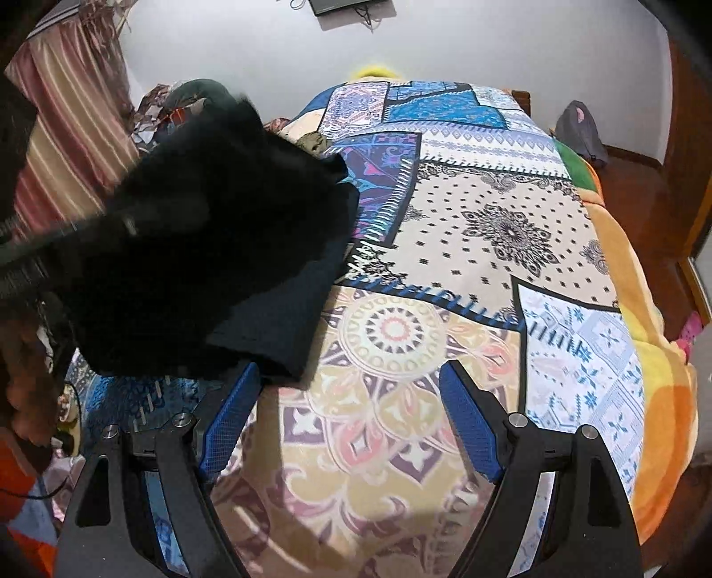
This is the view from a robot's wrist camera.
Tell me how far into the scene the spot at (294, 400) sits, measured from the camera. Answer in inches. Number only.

4.6

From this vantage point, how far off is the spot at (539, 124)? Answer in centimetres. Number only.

112.2

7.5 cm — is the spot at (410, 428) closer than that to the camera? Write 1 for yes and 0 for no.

0

